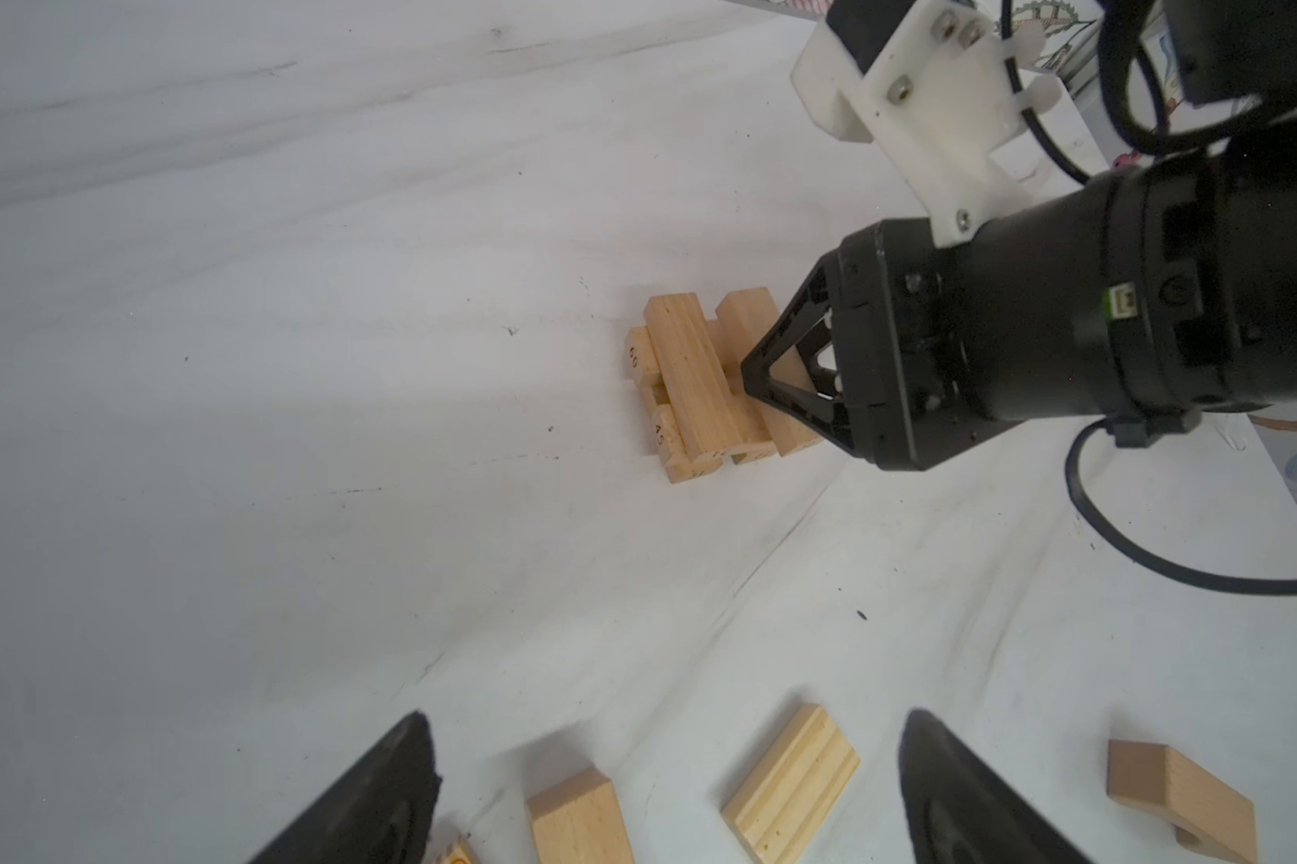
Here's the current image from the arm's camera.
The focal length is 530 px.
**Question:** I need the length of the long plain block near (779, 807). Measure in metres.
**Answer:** Probably 0.060 m.

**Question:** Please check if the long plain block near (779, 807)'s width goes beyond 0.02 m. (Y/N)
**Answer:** Y

